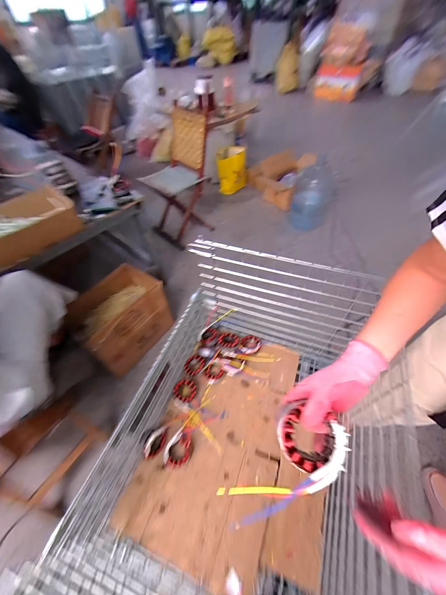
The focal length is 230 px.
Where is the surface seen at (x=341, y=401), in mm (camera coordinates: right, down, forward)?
(163, 142, 321)

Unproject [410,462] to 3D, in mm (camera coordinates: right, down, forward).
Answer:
(306, 269, 381)

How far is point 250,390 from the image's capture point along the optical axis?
2.987ft

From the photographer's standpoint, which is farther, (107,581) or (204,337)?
(204,337)

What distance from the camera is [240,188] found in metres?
2.109

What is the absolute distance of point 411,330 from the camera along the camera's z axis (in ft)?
1.129

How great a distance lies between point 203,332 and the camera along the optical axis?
102.9 cm

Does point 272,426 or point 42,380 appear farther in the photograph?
point 272,426

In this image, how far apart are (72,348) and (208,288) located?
26.97 inches

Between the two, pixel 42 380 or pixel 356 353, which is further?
pixel 42 380

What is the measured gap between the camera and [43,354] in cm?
69.3

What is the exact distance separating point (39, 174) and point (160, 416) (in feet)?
3.514

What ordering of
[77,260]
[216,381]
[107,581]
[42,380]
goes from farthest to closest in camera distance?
[77,260] → [216,381] → [42,380] → [107,581]

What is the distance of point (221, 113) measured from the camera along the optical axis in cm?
183.7

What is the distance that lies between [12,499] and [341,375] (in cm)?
109.8

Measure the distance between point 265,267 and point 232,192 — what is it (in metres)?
1.632

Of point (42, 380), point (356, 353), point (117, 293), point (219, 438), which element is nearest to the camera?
point (356, 353)

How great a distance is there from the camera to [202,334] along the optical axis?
1028 mm

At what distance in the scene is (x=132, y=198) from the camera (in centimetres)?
101.2

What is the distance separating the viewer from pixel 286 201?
5.621 feet

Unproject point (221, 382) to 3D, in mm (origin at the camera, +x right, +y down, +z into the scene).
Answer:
(-5, 337, 932)

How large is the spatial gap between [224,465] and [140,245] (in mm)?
1165

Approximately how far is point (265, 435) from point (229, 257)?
0.626 m
